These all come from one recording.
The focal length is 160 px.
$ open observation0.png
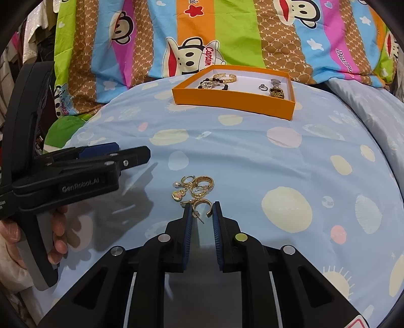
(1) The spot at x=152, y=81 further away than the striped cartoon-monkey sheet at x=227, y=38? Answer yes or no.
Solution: Yes
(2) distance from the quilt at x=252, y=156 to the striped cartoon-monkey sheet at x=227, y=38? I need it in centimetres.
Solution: 45.8 cm
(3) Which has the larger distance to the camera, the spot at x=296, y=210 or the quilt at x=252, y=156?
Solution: The quilt at x=252, y=156
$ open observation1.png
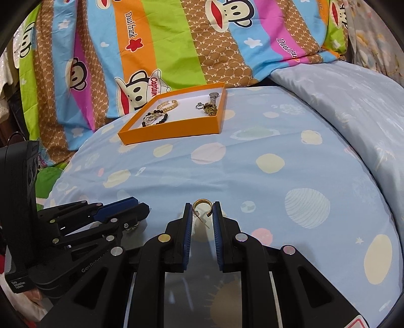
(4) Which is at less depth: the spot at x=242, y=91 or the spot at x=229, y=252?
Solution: The spot at x=229, y=252
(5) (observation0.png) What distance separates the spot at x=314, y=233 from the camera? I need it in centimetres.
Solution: 9.7 cm
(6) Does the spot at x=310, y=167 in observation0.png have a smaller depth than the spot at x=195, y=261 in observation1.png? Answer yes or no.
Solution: No
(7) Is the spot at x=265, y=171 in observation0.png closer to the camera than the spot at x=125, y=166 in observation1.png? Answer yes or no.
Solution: Yes
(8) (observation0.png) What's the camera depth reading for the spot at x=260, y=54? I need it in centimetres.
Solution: 36.9 cm
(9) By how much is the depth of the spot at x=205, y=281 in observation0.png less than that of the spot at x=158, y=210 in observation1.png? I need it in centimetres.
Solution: 7.6 cm
